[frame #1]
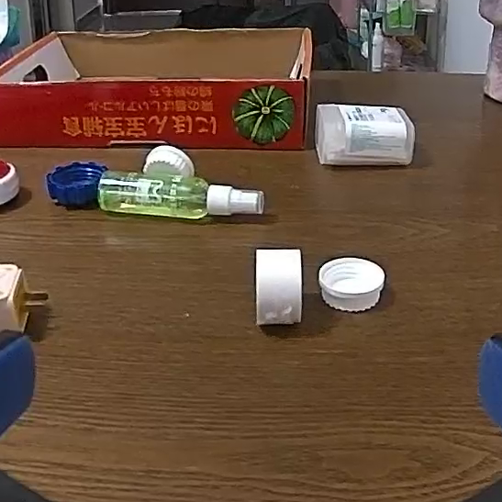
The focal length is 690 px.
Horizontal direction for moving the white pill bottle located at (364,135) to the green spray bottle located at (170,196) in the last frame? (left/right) Left
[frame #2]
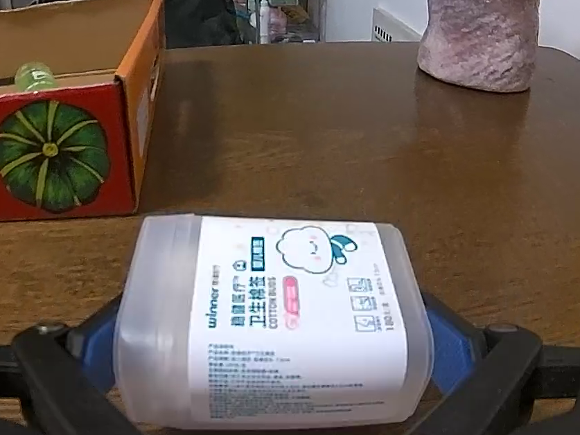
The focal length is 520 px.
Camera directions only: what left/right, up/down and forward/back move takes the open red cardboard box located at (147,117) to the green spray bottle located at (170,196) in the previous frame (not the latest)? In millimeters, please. Right by 40 mm, then down by 72 mm, then back by 130 mm
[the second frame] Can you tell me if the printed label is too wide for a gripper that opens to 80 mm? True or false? False
